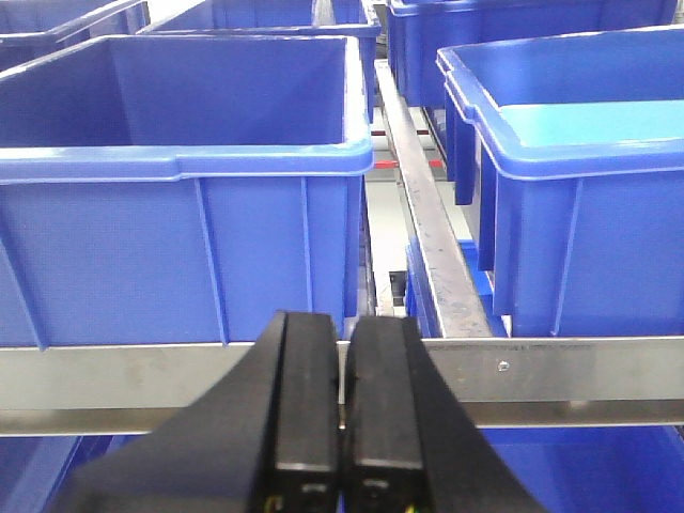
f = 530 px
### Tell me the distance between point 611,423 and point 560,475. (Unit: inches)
28.1

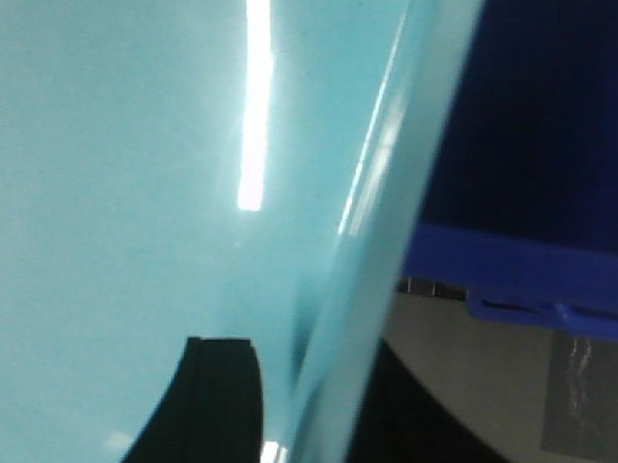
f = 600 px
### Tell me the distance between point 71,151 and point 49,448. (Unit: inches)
3.3

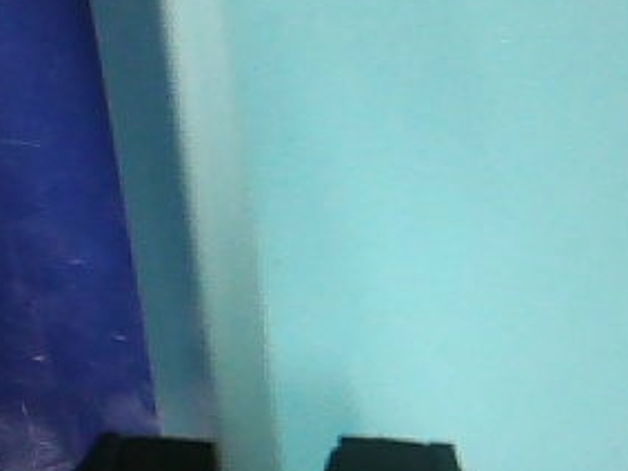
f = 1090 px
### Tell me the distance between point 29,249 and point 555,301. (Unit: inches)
8.2

